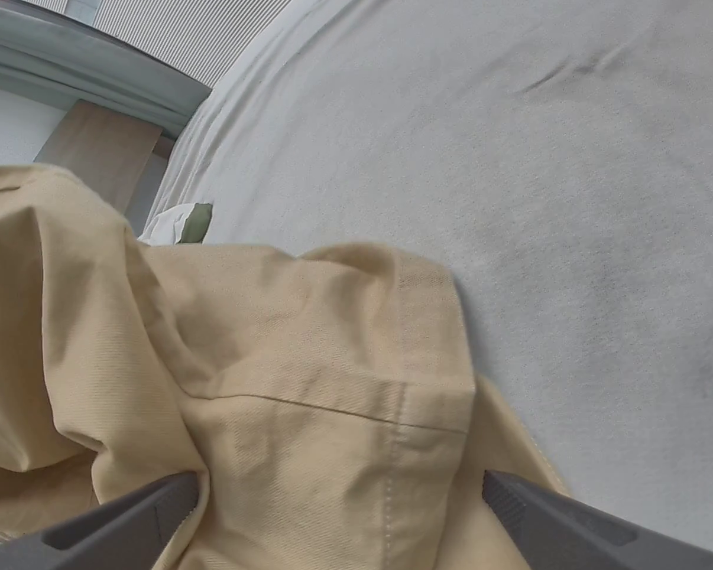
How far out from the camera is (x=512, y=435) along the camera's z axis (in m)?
0.08

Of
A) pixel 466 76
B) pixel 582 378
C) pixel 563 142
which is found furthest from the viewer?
pixel 466 76

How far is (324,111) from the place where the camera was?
0.24m

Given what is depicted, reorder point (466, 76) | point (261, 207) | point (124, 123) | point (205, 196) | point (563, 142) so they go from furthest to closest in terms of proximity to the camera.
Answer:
point (124, 123) > point (205, 196) > point (261, 207) > point (466, 76) > point (563, 142)

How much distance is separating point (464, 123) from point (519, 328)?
0.10 meters

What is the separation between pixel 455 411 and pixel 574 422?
39 millimetres

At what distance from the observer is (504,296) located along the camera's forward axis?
10.4 centimetres

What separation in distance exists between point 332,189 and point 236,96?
20.28 inches

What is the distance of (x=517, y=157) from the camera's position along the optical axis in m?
0.12

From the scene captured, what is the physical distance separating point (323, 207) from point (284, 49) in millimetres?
415

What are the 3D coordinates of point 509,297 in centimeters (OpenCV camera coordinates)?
(5.4, 0.4, 10.2)

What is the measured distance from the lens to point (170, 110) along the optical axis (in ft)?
3.35

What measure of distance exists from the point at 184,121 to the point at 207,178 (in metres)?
0.91

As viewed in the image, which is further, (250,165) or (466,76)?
(250,165)

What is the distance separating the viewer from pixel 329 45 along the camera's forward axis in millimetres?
293

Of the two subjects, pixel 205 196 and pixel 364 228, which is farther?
pixel 205 196

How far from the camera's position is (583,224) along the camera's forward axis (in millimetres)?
91

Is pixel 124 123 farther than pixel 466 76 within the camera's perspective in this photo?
Yes

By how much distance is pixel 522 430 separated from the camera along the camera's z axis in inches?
3.32

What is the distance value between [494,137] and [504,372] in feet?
0.33

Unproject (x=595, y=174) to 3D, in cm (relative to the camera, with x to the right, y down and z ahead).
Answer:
(8.4, -4.1, 9.1)

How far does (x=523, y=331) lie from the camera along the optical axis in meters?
0.10

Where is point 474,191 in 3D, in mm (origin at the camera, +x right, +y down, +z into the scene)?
(50, -40, 125)
